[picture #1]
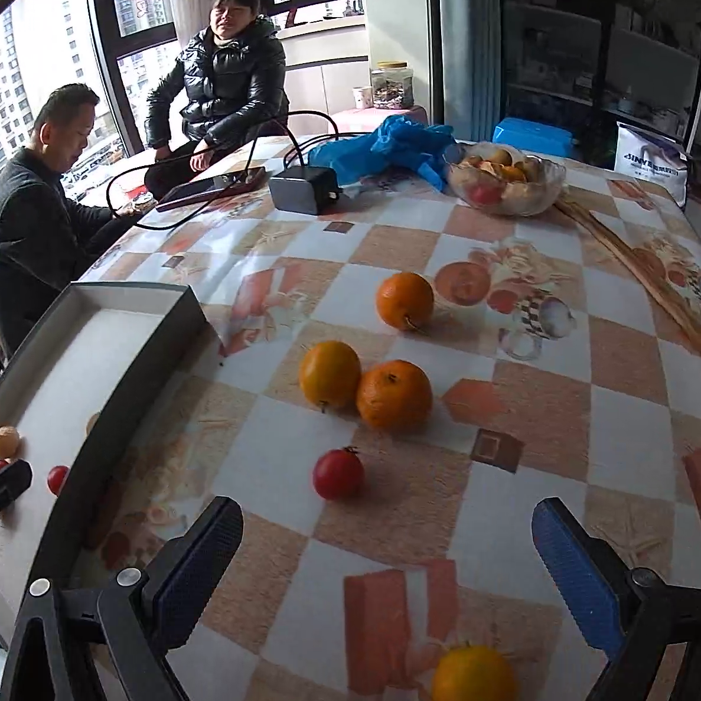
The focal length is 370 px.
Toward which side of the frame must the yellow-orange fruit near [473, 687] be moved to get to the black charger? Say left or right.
left
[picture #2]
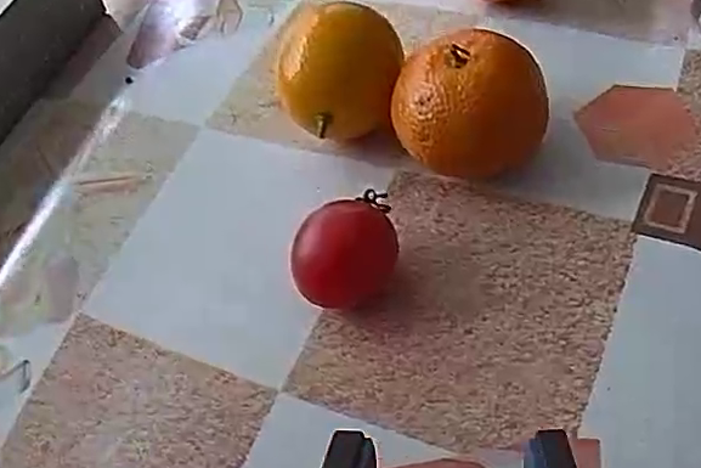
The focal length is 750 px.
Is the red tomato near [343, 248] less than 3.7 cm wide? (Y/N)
Y
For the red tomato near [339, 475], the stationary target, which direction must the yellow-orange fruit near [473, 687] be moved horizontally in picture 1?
left
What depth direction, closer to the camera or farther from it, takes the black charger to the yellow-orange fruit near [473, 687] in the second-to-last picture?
closer
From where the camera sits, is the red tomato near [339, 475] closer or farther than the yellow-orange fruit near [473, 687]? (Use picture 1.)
farther
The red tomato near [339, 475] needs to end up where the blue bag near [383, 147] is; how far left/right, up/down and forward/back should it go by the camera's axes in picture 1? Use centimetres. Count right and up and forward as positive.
(1.8, 30.6, 16.9)
